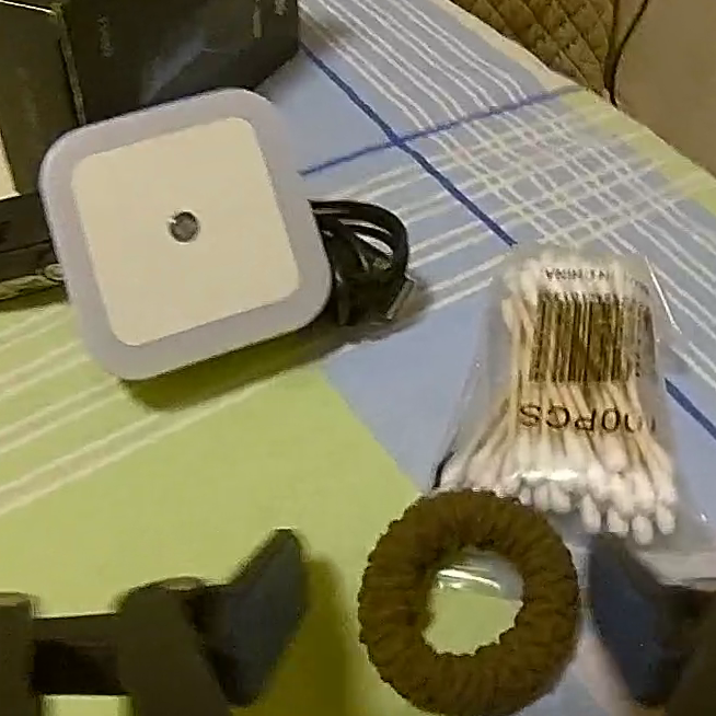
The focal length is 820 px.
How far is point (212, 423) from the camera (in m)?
0.199
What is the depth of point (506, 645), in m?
0.154
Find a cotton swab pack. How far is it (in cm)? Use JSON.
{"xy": [576, 391], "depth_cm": 19.0}
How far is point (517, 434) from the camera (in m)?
0.187
